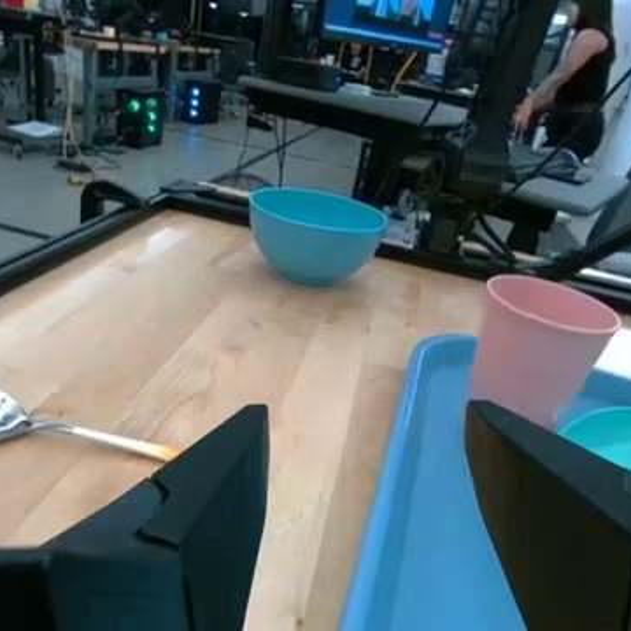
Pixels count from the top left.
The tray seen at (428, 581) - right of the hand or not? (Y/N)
Y
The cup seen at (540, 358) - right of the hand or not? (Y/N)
Y
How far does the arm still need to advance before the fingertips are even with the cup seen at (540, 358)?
around 23.4 centimetres
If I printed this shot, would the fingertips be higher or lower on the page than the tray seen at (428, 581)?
higher
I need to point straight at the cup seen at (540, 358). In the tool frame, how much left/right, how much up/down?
right 13.6 centimetres; down 9.0 centimetres
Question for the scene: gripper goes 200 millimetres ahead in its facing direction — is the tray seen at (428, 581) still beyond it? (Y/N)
N
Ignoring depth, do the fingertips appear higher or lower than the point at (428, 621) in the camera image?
higher
